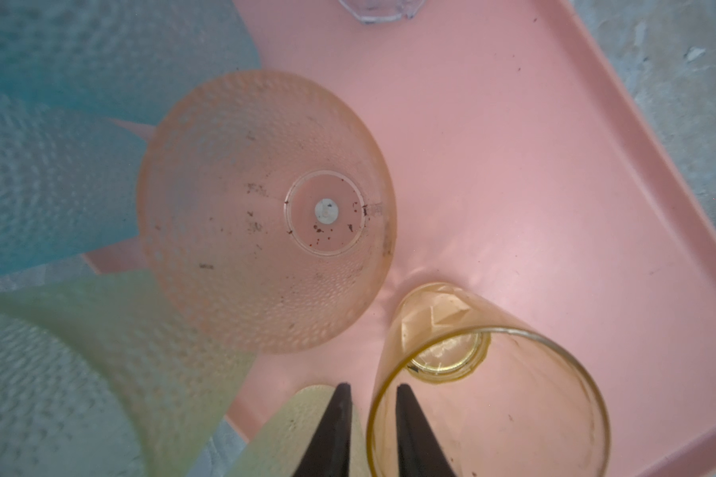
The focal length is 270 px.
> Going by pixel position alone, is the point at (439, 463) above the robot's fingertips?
no
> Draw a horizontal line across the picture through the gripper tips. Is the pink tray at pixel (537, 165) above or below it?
above
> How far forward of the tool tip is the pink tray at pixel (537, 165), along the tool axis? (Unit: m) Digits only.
0.084
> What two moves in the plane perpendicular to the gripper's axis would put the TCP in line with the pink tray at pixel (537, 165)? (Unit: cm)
right by 8.9, then up by 5.9
